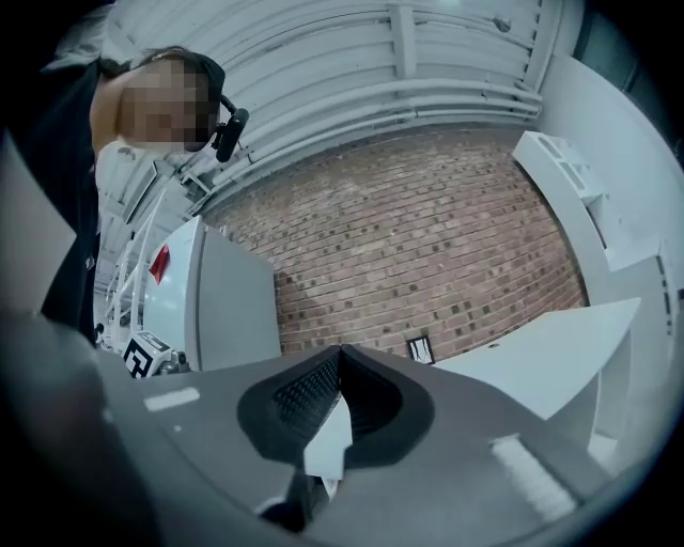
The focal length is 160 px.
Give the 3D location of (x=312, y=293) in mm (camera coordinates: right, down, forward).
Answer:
(-179, 154, 966)

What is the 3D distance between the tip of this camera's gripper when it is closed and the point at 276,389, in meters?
0.060

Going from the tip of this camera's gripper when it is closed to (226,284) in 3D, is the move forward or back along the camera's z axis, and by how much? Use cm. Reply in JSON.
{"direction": "forward", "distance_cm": 49.6}

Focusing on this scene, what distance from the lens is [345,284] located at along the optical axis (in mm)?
930

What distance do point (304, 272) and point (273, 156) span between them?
111.2 centimetres

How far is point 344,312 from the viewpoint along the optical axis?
0.886 metres

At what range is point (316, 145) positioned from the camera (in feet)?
4.374

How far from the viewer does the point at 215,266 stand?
1.848 ft

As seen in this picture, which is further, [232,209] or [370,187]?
[232,209]

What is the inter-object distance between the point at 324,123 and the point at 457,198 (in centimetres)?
118.0

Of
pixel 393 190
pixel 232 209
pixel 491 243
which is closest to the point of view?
pixel 491 243

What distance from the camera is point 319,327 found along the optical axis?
2.940 ft

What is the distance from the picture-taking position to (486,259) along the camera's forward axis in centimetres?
76.0

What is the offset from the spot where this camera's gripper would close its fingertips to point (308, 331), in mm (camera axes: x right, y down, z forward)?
(-192, 324, 798)

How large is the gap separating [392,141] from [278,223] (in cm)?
122.6

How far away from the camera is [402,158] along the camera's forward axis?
43.32 inches

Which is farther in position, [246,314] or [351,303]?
[351,303]

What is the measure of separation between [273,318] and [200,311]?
45.6cm

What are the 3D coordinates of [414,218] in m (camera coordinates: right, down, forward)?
(0.451, -0.309, 0.940)

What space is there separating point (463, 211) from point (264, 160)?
5.407 feet

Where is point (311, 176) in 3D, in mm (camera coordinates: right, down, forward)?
(-261, -779, 1265)

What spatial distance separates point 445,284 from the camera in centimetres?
79.1

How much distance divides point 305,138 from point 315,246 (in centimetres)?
99.1

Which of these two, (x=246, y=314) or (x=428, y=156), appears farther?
(x=428, y=156)

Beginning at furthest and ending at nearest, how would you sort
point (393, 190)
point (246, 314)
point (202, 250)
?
point (393, 190), point (246, 314), point (202, 250)

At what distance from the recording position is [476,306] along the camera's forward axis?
2.342ft

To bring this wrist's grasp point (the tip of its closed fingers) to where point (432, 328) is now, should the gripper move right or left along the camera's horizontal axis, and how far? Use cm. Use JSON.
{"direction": "right", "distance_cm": 47.4}
